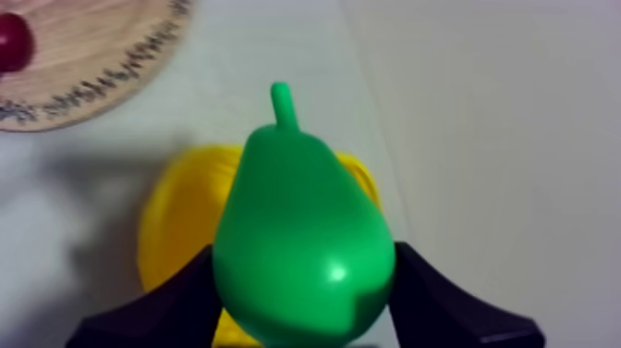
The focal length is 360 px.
greater camera distance (pixel (456, 229), pixel (117, 50)): pixel (456, 229)
far object pixel (55, 272) vs pixel (297, 84): pixel (297, 84)
range to pixel (582, 266): 357 mm
measured depth of pixel (103, 196): 267 mm
pixel (392, 227) distance from viewpoint: 495 mm
